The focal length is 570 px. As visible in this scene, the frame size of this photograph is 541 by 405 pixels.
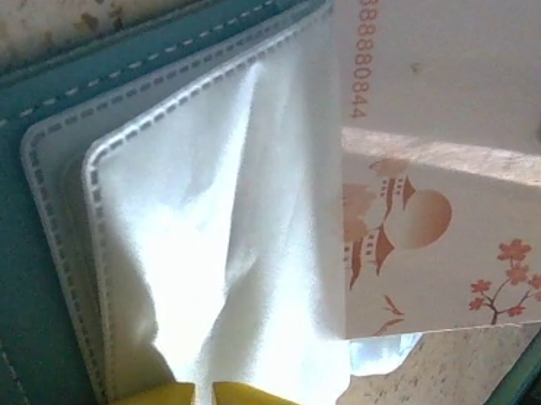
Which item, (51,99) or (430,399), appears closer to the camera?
(51,99)

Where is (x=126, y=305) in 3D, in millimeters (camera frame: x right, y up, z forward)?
(-19, -14, 74)

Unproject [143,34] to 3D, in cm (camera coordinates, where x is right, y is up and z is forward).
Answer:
(-1.6, 2.1, 7.0)

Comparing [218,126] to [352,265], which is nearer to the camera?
[218,126]

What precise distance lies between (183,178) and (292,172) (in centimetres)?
2.2

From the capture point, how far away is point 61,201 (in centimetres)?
6.6

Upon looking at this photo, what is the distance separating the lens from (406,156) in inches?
3.97

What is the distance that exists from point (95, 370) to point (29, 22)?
0.156 ft

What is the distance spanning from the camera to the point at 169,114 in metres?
0.070

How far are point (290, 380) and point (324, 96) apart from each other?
5.5 cm

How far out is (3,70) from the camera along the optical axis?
2.38 inches

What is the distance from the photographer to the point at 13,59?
61 millimetres

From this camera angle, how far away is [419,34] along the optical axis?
9.0cm

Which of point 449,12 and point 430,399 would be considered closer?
point 449,12

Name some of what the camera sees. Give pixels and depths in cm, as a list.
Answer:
- pale card (457,72): 9.4 cm

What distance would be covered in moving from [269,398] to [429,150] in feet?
0.163

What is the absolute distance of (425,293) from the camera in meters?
0.117

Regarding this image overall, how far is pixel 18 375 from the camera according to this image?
0.228 feet
